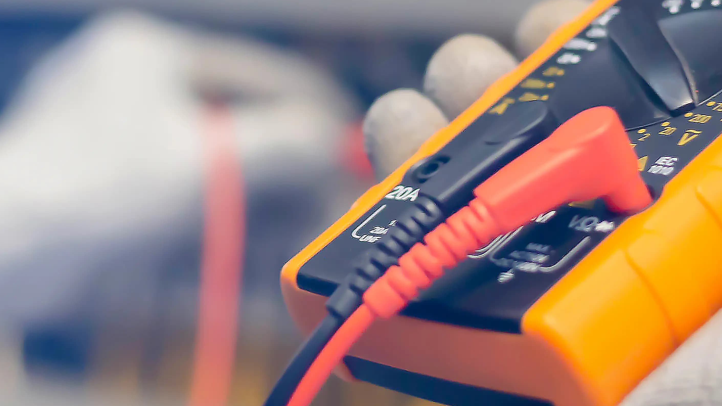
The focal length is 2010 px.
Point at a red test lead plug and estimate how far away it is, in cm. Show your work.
Position in the image: (522, 201)
Opposite edges: (365, 297), (626, 138)
Span in the image = √((626 − 365)² + (297 − 138)²) = 306 px
Physical span ≈ 5.3 cm
Depth = focal length × physical span ÷ span in the image = 2010 × 5.3 ÷ 306 = 34.8 cm
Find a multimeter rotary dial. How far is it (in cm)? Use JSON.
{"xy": [655, 56], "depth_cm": 39.1}
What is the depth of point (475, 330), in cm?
34.4
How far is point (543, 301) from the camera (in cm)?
34.0
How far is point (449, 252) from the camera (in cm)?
34.3
